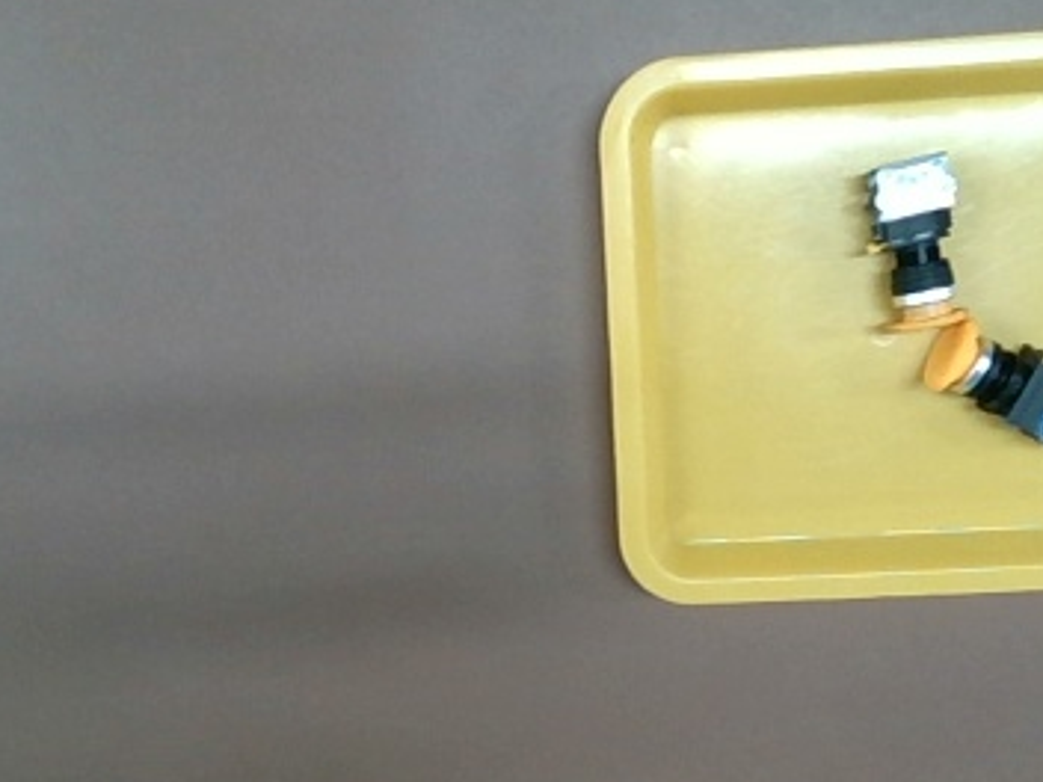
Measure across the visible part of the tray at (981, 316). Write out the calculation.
True span ~ 26.1 cm
Edges: (969, 39), (993, 586)
Span in pixels = sqrt((993 - 969)**2 + (586 - 39)**2) = 548 px
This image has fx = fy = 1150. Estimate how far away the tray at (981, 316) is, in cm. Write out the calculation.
Depth = focal length * true span / span in pixels = 1150 * 26.1 / 548 = 54.8 cm
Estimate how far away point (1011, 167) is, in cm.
54.8
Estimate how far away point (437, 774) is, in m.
0.655
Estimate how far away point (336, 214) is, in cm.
57.3
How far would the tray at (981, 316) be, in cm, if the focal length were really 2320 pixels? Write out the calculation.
Depth = focal length * true span / span in pixels = 2320 * 26.1 / 548 = 110.5 cm
